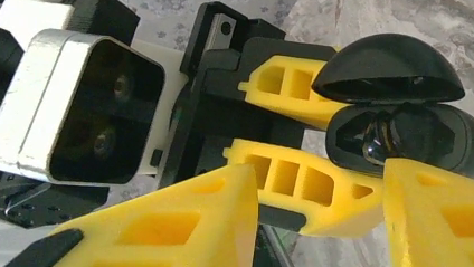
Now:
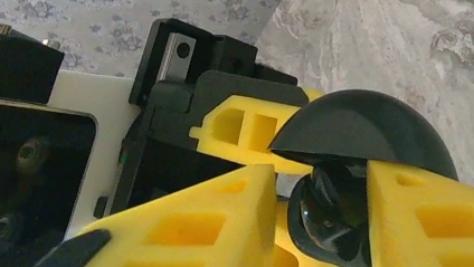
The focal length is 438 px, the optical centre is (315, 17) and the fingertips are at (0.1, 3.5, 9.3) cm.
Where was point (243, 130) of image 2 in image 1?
[284, 82]
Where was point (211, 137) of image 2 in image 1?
[257, 90]
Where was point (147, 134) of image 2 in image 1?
[200, 91]
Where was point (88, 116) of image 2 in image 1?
[160, 68]
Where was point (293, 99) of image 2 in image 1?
[324, 56]
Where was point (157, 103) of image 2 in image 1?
[208, 65]
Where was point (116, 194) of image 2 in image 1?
[172, 146]
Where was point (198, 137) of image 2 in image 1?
[246, 90]
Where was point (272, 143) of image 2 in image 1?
[314, 82]
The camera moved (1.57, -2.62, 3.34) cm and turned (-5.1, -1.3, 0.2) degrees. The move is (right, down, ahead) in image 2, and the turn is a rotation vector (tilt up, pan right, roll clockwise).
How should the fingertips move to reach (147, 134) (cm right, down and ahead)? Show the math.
In image 1: (200, 91)
Lens distortion: small
Without the rotation = (200, 91) rotated by (5.1, 1.3, -0.2) degrees = (212, 51)
Disparity in y = 51 - 134 = -83 px
Pixels from centre = 51 - 17 = 34 px
Depth = (focal length · move down - pixels from centre · move ahead) / disparity = (438 · (-2.62) - 34 · 3.34) / (-83) = (-1147.56 - 113.56) / (-83) = -1261.12 / (-83) = 15.2 cm
Right of the camera = (x - centre x) · depth / focal length = (147 - 315) · 15.2 / 438 = -5.8 cm
Down from the camera = (y - centre y) · depth / focal length = (134 - 17) · 15.2 / 438 = 4.1 cm
Offset = (right, down, depth) - fingertips = (-5.8, 4.1, 15.2) - (0.1, 3.5, 9.3) = (-5.9, 0.6, 5.9) cm
Would the fingertips close on that exact spot? no
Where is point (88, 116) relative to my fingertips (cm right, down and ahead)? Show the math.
In image 1: (160, 68)
Lens distortion: small
Without the rotation = (160, 68) rotated by (5.1, 1.3, -0.2) degrees = (172, 29)
Disparity in y = 29 - 116 = -87 px
Pixels from centre = 29 - 17 = 12 px
Depth = (focal length · move down - pixels from centre · move ahead) / disparity = (438 · (-2.62) - 12 · 3.34) / (-87) = (-1147.56 - 40.08) / (-87) = -1187.64 / (-87) = 13.7 cm
Right of the camera = (x - centre x) · depth / focal length = (88 - 315) · 13.7 / 438 = -7.1 cm
Down from the camera = (y - centre y) · depth / focal length = (116 - 17) · 13.7 / 438 = 3.1 cm
Offset = (right, down, depth) - fingertips = (-7.1, 3.1, 13.7) - (0.1, 3.5, 9.3) = (-7.2, -0.4, 4.4) cm
Would the fingertips close on that exact spot? no
